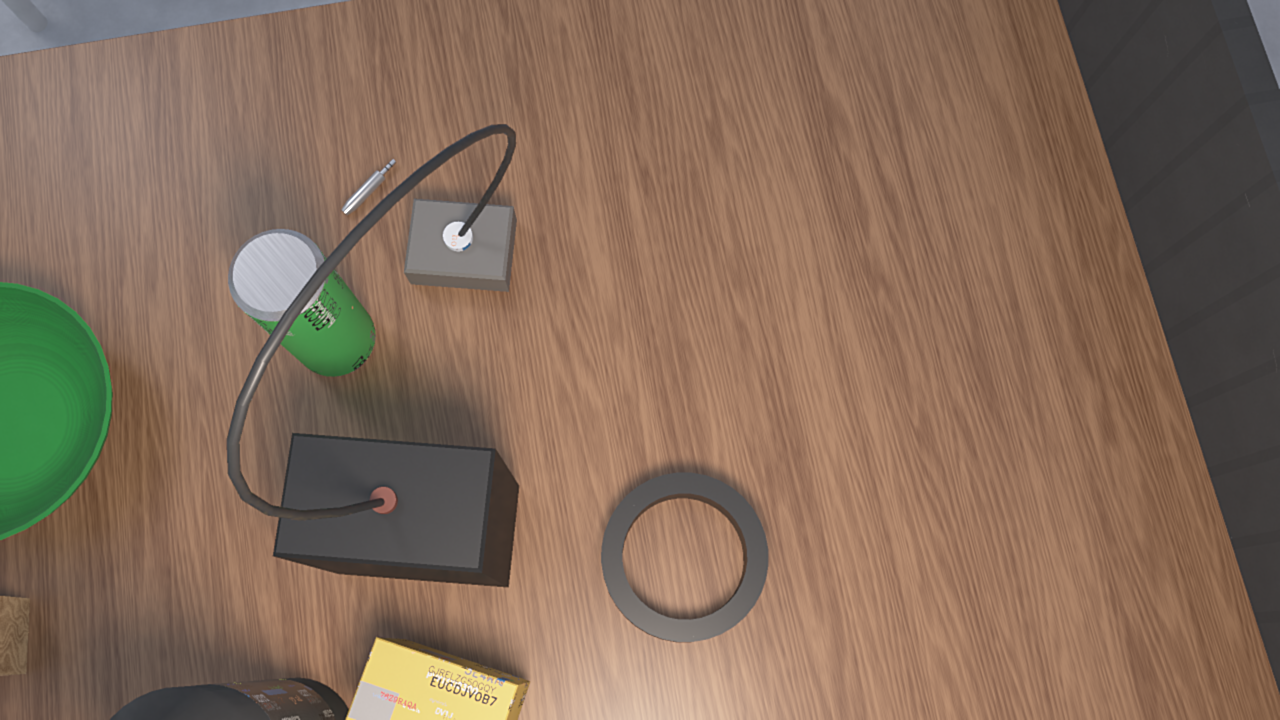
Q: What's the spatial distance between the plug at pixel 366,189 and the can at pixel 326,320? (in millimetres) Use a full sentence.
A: Between the plug at pixel 366,189 and the can at pixel 326,320, the distance is 151 mm.
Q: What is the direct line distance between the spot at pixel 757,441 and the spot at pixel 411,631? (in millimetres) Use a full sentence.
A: The distance of the spot at pixel 757,441 from the spot at pixel 411,631 is about 247 mm.
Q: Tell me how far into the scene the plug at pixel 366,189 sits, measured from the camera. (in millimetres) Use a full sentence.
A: Relative to the camera, the plug at pixel 366,189 sits at a depth of 753 mm.
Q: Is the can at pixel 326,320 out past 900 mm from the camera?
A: No.
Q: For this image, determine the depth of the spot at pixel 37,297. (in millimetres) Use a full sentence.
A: Seen from the camera, the spot at pixel 37,297 lies at a depth of 694 mm.
